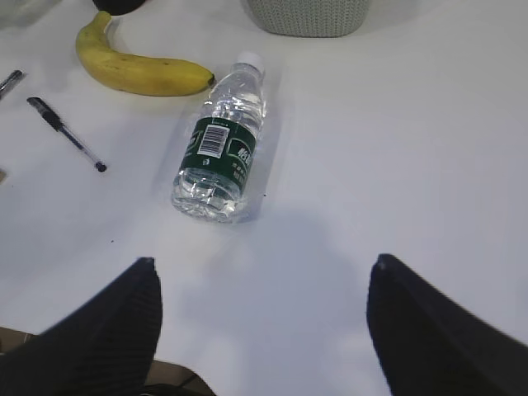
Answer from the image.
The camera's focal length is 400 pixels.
Give the depth of the bottle seen at [221, 144] relative to the camera. (in cm) Number only.

35.6

need width of the bottle seen at [221, 144]
(in cm) Number only.

5.8

